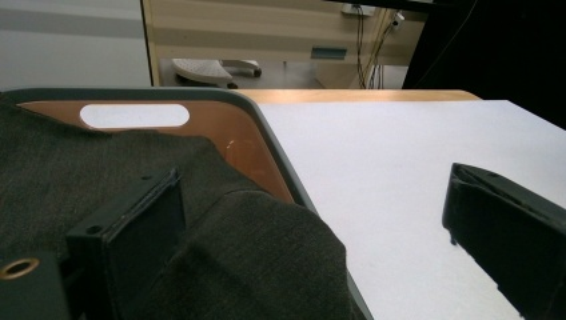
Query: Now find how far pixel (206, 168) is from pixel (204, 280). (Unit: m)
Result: Close to 0.139 m.
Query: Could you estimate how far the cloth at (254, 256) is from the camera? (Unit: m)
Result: Roughly 0.087 m.
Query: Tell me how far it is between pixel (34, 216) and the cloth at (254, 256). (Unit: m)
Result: I'd say 0.120 m.
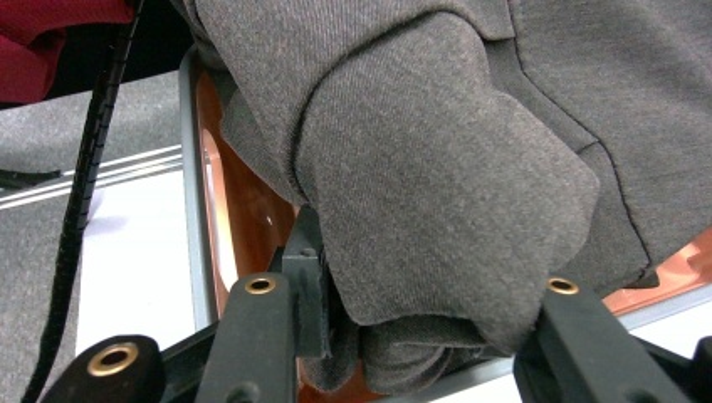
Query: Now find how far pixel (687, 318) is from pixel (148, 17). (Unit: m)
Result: Close to 1.257 m.
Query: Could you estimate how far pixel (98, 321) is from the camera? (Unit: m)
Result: Roughly 0.197 m.
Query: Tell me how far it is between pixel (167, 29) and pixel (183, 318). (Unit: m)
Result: I'd say 1.122 m.
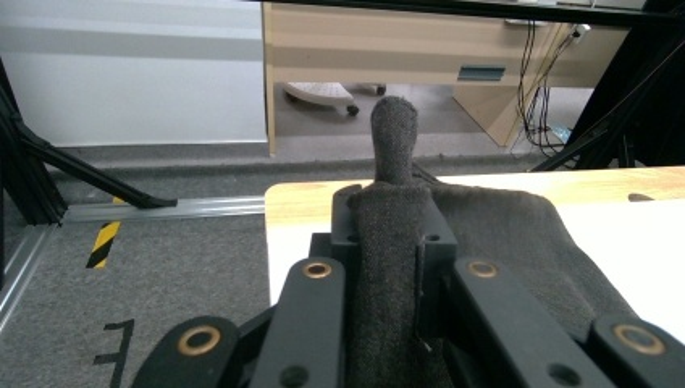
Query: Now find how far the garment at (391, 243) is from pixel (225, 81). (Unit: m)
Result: Close to 1.313 m.
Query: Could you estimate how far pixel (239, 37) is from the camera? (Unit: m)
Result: Roughly 1.168 m.
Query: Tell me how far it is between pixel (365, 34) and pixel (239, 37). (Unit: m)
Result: I'd say 0.452 m.
